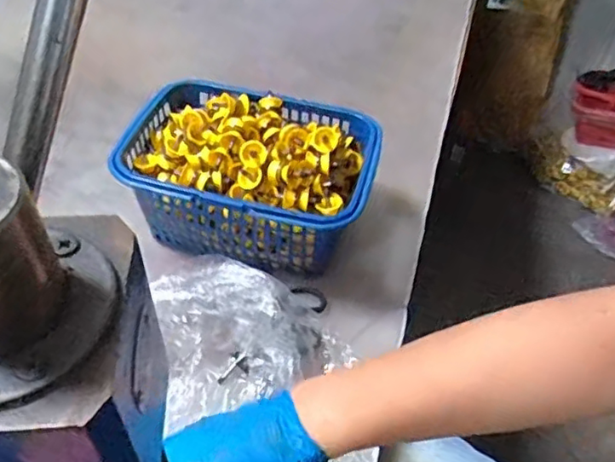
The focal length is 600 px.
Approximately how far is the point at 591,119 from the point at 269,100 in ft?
3.918

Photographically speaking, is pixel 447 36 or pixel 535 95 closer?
pixel 447 36

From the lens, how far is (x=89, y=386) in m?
0.146

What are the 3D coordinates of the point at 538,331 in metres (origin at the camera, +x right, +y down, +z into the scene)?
(0.134, 0.058, 0.348)

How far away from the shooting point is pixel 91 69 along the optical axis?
32.78 inches

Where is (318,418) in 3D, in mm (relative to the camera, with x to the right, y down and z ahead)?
(6, 109, 350)

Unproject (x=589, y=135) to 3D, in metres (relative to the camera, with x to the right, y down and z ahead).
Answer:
(0.732, -0.248, 1.553)

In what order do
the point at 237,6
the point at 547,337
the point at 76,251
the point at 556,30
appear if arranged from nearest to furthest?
the point at 76,251
the point at 547,337
the point at 237,6
the point at 556,30

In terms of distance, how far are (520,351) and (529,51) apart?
1.290m

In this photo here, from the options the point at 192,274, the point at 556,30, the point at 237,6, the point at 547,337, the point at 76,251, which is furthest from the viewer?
the point at 556,30

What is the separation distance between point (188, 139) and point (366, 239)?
230 millimetres

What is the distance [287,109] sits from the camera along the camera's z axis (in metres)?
0.646

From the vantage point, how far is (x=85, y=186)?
27.19 inches

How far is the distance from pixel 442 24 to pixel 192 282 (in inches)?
29.35

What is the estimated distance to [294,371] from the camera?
19.11 inches

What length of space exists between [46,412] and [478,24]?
1.355m

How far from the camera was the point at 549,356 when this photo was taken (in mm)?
339

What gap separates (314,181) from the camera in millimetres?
574

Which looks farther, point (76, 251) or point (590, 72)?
point (590, 72)

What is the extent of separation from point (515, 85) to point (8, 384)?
154.4cm

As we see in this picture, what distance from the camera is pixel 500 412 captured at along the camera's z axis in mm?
352

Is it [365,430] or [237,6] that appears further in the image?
[237,6]

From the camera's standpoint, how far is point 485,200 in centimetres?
161.3
